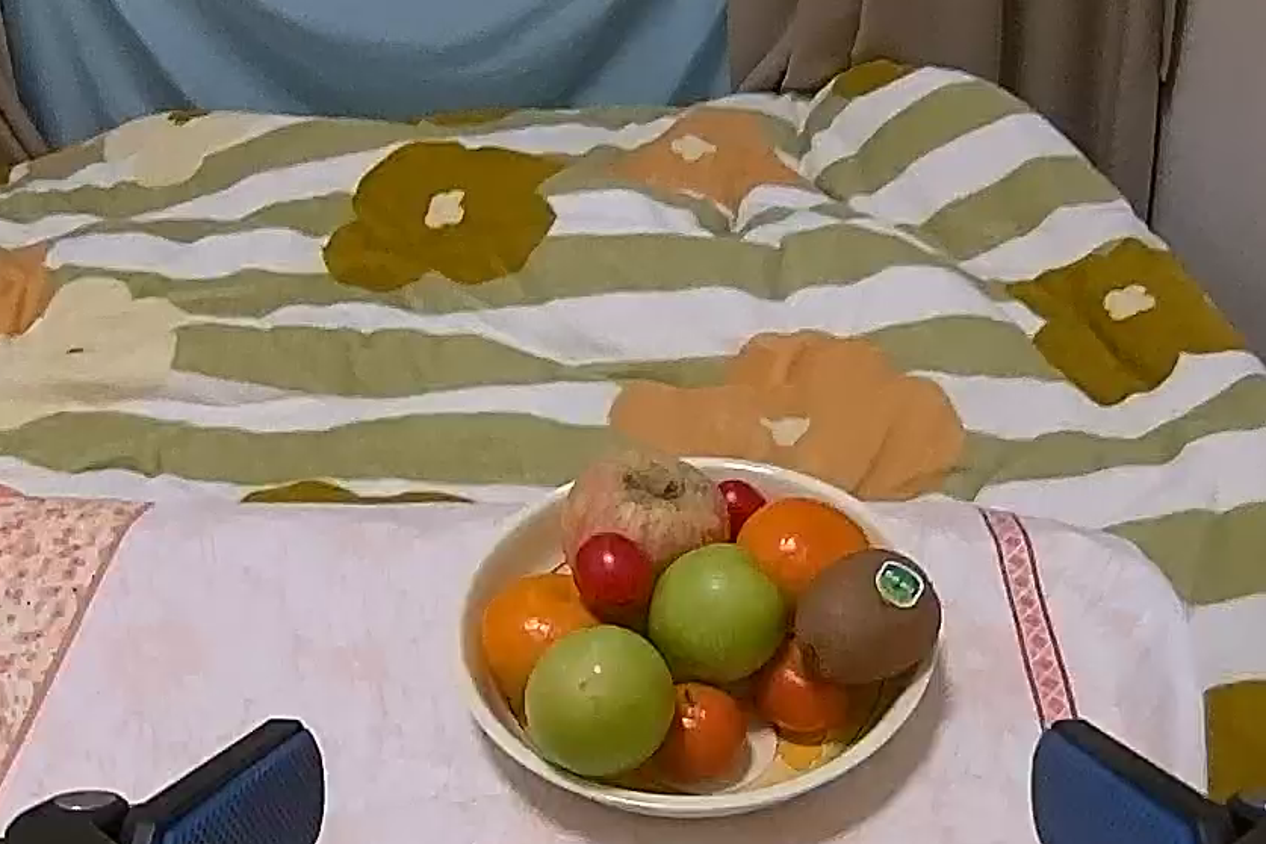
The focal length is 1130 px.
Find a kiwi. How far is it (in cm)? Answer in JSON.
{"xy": [865, 622], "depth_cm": 40.5}
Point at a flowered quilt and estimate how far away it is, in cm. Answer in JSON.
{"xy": [891, 288], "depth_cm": 99.8}
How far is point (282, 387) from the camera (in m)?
0.97
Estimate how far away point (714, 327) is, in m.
0.99
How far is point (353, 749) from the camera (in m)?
0.44
